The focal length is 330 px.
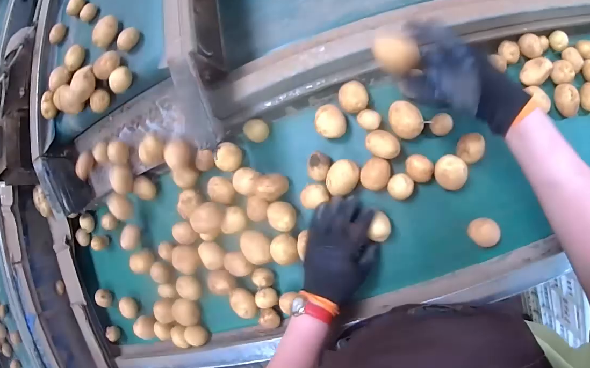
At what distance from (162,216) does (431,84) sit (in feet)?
1.998

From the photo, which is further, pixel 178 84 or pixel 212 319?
pixel 212 319

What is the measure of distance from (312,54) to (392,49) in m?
0.162

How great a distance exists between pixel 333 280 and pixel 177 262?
1.141 ft

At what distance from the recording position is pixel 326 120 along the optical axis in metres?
0.550

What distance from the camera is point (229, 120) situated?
60.4 centimetres

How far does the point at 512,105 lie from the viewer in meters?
0.335

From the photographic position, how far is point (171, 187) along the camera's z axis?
27.48 inches

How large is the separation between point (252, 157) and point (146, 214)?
296mm

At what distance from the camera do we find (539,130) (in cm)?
29.3

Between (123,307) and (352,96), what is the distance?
2.374 feet

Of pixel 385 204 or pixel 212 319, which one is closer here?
pixel 385 204

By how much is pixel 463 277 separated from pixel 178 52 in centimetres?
60.8

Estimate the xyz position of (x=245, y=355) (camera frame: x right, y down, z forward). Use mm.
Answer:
(-112, 336, 596)

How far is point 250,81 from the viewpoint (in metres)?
0.535

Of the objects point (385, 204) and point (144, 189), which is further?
point (144, 189)

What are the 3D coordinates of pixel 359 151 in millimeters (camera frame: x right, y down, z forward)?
(117, -60, 597)

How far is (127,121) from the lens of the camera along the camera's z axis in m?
0.633

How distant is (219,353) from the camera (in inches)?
24.17

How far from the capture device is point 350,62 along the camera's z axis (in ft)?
1.669

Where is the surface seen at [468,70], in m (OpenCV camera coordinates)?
(0.188, -0.132, 0.320)
